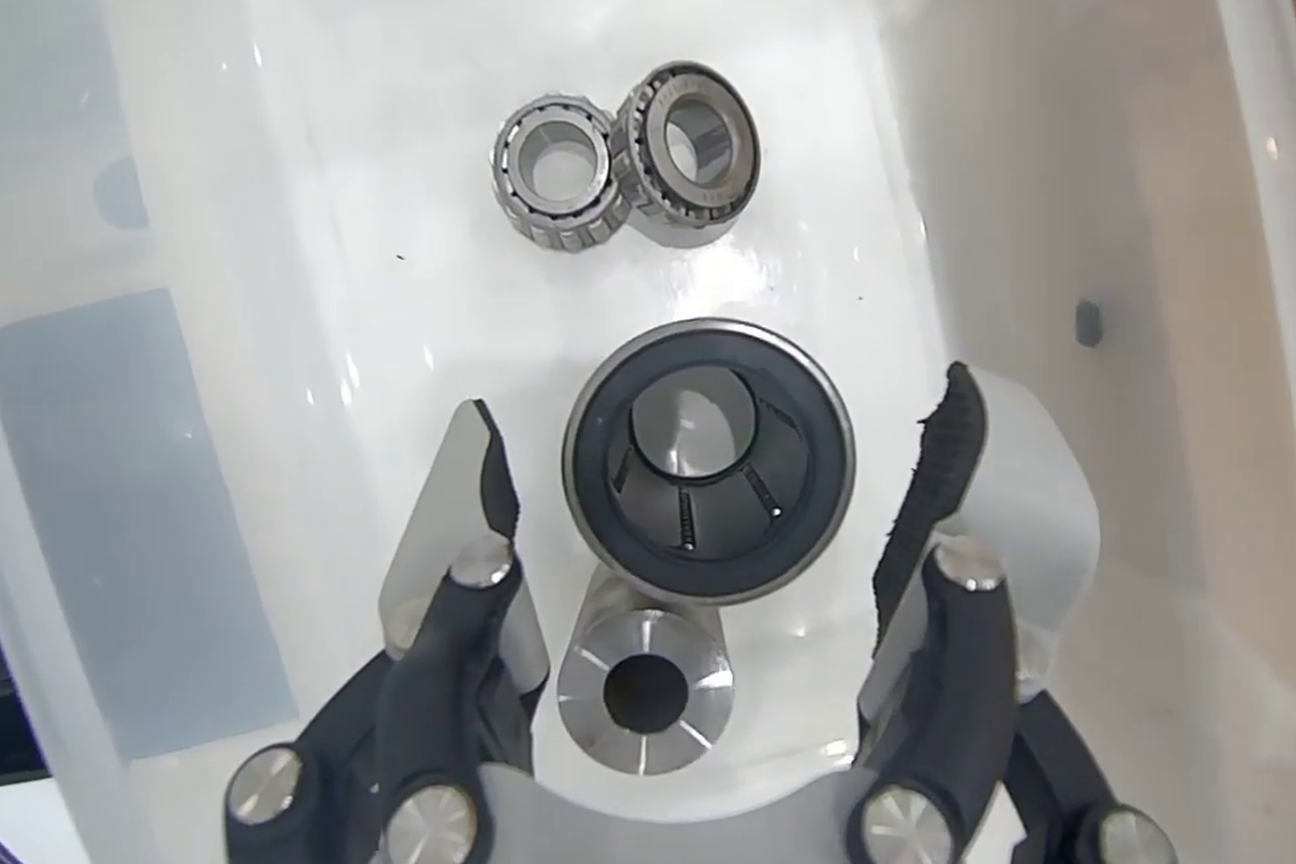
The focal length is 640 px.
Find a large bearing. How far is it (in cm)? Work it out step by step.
Pixel: (552, 167)
Opposite edges: (540, 99), (573, 251)
Apparent span = √((573 - 540)² + (251 - 99)²) = 156 px
Real span ≈ 3.8 cm
Depth = focal length · real span / apparent span = 640 · 3.8 / 156 = 15.6 cm
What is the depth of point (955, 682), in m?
0.070
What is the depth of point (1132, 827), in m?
0.067
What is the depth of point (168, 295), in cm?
17.1
